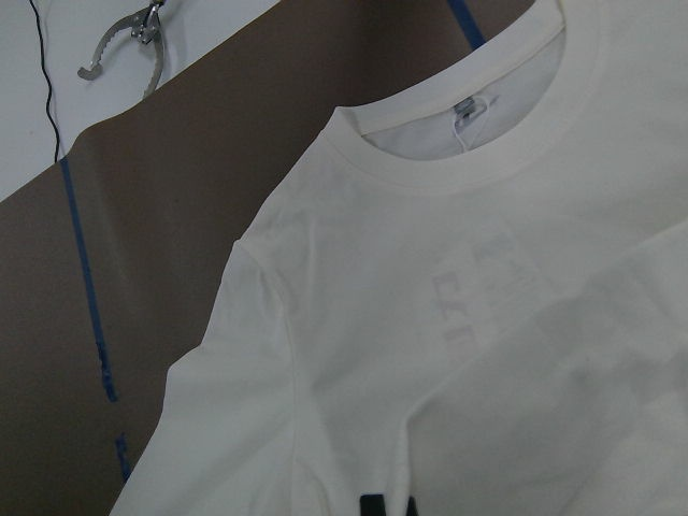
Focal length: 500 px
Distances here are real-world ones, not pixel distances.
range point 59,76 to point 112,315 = 45 cm
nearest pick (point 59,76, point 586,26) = point 586,26
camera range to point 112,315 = 45 cm
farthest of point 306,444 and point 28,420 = point 28,420
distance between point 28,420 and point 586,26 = 57 cm
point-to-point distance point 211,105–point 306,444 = 29 cm
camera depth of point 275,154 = 40 cm
